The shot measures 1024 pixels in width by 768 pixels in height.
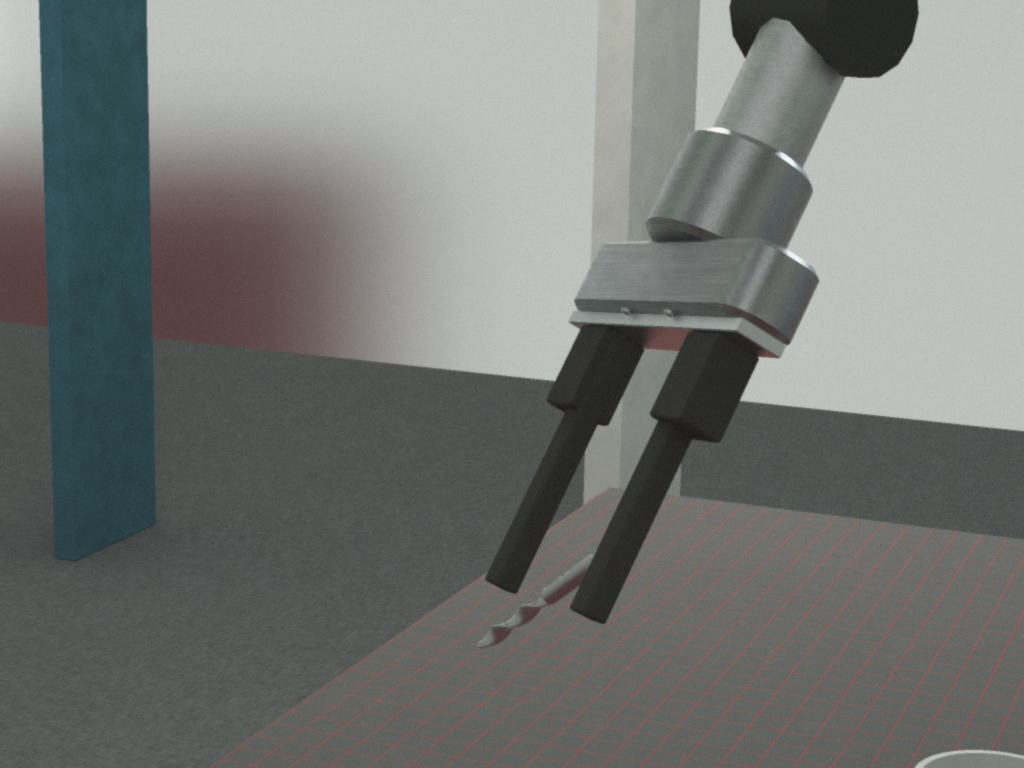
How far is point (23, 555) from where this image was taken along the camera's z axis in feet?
13.35

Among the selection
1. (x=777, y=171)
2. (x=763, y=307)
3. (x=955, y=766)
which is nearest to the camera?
(x=763, y=307)

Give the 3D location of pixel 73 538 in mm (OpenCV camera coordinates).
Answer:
(-898, 316, 4019)

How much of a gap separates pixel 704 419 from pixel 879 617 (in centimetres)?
55.0

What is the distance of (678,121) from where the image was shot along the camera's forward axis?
2.59 metres

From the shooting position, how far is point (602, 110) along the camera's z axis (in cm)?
242.3

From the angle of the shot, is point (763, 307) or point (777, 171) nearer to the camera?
point (763, 307)

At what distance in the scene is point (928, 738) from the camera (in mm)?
1043

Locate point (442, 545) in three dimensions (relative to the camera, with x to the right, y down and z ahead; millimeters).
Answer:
(-149, 346, 4201)

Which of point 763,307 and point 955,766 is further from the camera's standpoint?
point 955,766

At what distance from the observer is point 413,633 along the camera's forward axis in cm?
118.7

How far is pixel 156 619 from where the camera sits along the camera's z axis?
12.125 ft

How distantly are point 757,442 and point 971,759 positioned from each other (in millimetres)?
4368

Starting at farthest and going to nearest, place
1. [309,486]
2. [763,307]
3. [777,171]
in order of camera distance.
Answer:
1. [309,486]
2. [777,171]
3. [763,307]

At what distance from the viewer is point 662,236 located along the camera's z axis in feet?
2.58

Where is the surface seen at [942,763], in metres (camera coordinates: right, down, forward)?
(0.179, 0.158, 0.818)

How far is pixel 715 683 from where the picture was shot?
1.12 meters

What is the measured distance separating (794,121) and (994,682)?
1.555 ft

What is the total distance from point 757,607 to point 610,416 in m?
0.47

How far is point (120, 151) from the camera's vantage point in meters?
4.03

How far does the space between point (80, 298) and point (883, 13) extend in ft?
10.91

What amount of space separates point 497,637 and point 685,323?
5.74 inches
